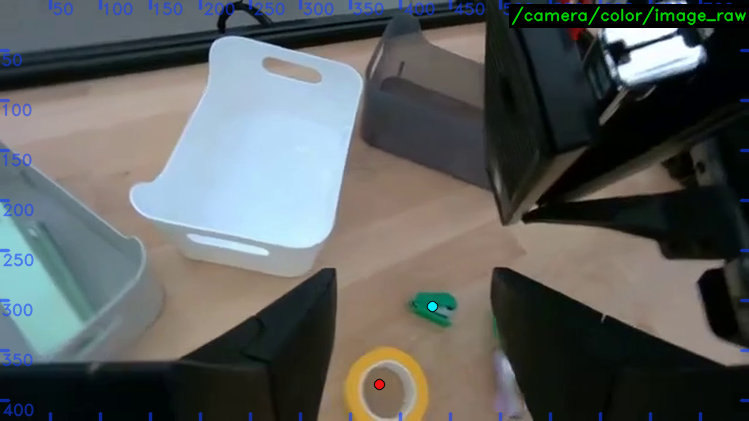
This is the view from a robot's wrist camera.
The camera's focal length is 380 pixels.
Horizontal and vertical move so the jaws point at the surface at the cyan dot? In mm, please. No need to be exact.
37 mm right / 131 mm down.
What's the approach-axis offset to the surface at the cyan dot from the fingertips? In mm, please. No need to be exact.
184 mm.
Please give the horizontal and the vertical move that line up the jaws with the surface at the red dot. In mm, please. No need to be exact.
9 mm left / 173 mm down.
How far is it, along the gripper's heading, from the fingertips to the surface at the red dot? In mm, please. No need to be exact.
139 mm.
